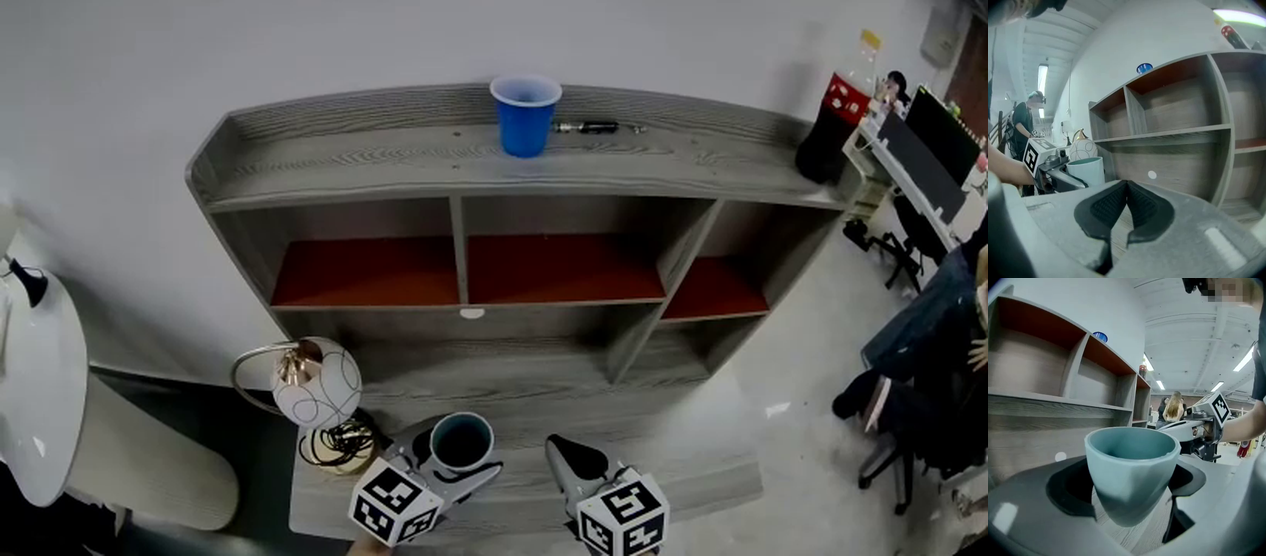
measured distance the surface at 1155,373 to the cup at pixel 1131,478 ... 406 centimeters
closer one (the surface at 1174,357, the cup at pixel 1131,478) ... The cup at pixel 1131,478
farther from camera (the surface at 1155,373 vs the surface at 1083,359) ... The surface at 1155,373
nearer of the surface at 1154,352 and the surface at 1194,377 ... The surface at 1154,352
